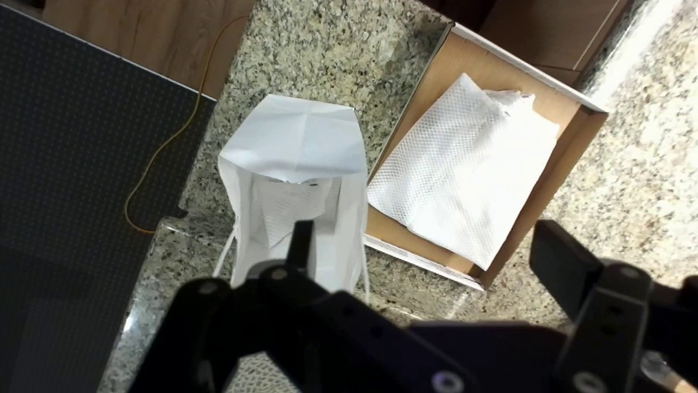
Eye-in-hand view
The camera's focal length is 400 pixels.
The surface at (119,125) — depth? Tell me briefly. Measured from the camera, the surface at (119,125) is 1.459 metres away.
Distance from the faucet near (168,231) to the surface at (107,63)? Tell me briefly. I can't answer that: there isn't a faucet in the photo.
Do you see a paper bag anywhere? Yes
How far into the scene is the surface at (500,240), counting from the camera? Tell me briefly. The distance from the camera to the surface at (500,240) is 0.763 metres.
